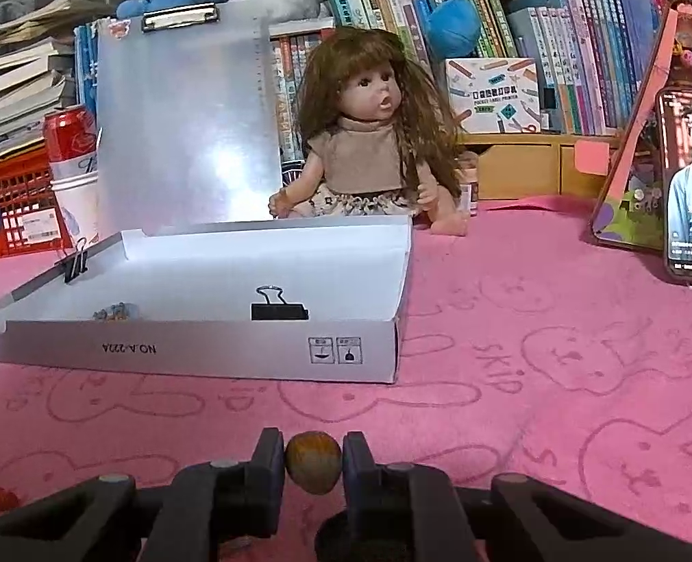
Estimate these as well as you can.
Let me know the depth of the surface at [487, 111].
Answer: 59.5 cm
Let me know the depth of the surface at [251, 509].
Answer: 8.7 cm
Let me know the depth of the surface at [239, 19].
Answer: 57.4 cm
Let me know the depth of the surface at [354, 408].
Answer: 24.2 cm
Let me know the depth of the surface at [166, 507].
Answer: 7.3 cm
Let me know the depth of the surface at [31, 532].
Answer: 6.3 cm
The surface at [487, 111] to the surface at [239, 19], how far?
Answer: 32.8 cm
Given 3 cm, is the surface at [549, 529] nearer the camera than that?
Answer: nope
